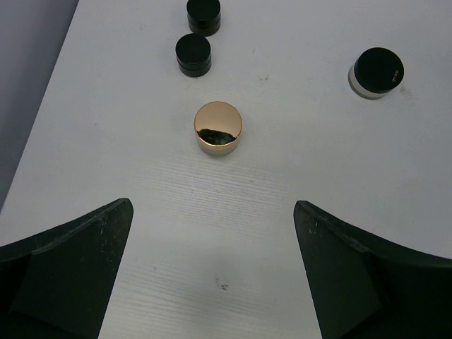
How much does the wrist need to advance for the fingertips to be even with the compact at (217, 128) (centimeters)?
Approx. 15.4 centimeters.
